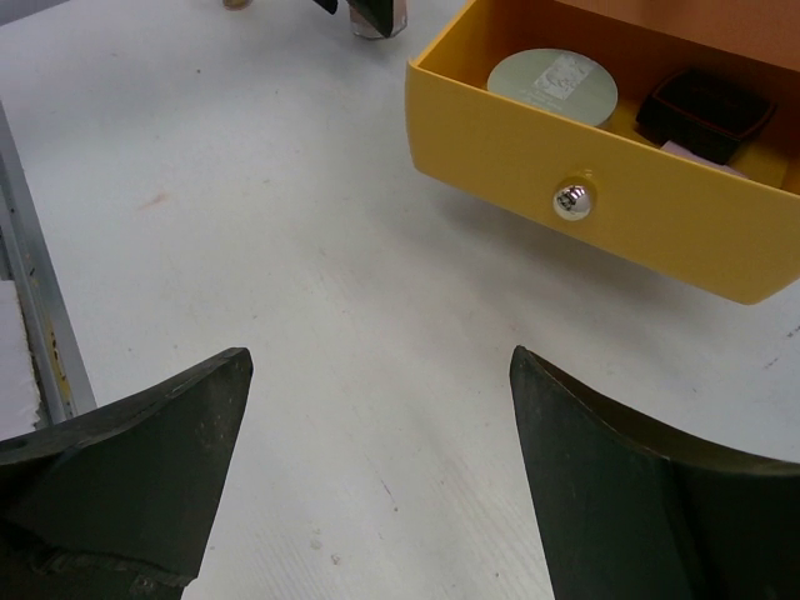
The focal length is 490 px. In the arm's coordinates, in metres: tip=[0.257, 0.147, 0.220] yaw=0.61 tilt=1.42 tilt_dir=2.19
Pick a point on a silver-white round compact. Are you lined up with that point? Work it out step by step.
Silver-white round compact: pixel (553, 81)
Spot straight below the gripper: (405, 488)
Offset right in the picture ≈ 0.092 m
Offset up in the picture ≈ 0.200 m
Picture right, in the arm's axes = (cos(yaw), sin(yaw)) = (cos(0.61), sin(0.61)) = (0.820, 0.573)
Picture up, in the arm's axes = (-sin(yaw), cos(yaw)) = (-0.573, 0.820)
Move = offset right * picture right + offset up * picture up = 0.092 * (0.820, 0.573) + 0.200 * (-0.573, 0.820) = (-0.039, 0.217) m
Target = tip + move = (0.257, 0.147) + (-0.039, 0.217) = (0.218, 0.364) m
Length of the move = sqrt((-0.039)^2 + 0.217^2) = 0.220 m
Lined up (within 0.02 m)? 0.220 >= 0.02, so no
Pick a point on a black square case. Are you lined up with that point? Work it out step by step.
Black square case: pixel (708, 110)
Spot straight below the gripper: (405, 488)
Offset right in the picture ≈ 0.191 m
Offset up in the picture ≈ 0.196 m
Picture right, in the arm's axes = (cos(yaw), sin(yaw)) = (cos(0.61), sin(0.61)) = (0.820, 0.573)
Picture up, in the arm's axes = (-sin(yaw), cos(yaw)) = (-0.573, 0.820)
Move = offset right * picture right + offset up * picture up = 0.191 * (0.820, 0.573) + 0.196 * (-0.573, 0.820) = (0.044, 0.270) m
Target = tip + move = (0.257, 0.147) + (0.044, 0.270) = (0.301, 0.417) m
Length of the move = sqrt(0.044^2 + 0.270^2) = 0.274 m
Lined up (within 0.02 m)? 0.274 >= 0.02, so no
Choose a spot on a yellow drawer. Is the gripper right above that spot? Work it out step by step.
Yellow drawer: pixel (601, 214)
Spot straight below the gripper: (405, 488)
Offset right in the picture ≈ 0.112 m
Offset up in the picture ≈ 0.118 m
Picture right, in the arm's axes = (cos(yaw), sin(yaw)) = (cos(0.61), sin(0.61)) = (0.820, 0.573)
Picture up, in the arm's axes = (-sin(yaw), cos(yaw)) = (-0.573, 0.820)
Move = offset right * picture right + offset up * picture up = 0.112 * (0.820, 0.573) + 0.118 * (-0.573, 0.820) = (0.024, 0.161) m
Target = tip + move = (0.257, 0.147) + (0.024, 0.161) = (0.281, 0.308) m
Length of the move = sqrt(0.024^2 + 0.161^2) = 0.163 m
Lined up (within 0.02 m)? 0.163 >= 0.02, so no
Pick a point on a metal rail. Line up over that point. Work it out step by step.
Metal rail: pixel (31, 300)
Spot straight below the gripper: (405, 488)
Offset right in the picture ≈ -0.328 m
Offset up in the picture ≈ 0.156 m
Picture right, in the arm's axes = (cos(yaw), sin(yaw)) = (cos(0.61), sin(0.61)) = (0.820, 0.573)
Picture up, in the arm's axes = (-sin(yaw), cos(yaw)) = (-0.573, 0.820)
Move = offset right * picture right + offset up * picture up = -0.328 * (0.820, 0.573) + 0.156 * (-0.573, 0.820) = (-0.358, -0.060) m
Target = tip + move = (0.257, 0.147) + (-0.358, -0.060) = (-0.101, 0.087) m
Length of the move = sqrt((-0.358)^2 + (-0.060)^2) = 0.363 m
Lined up already (within 0.02 m)? 0.363 >= 0.02, so no
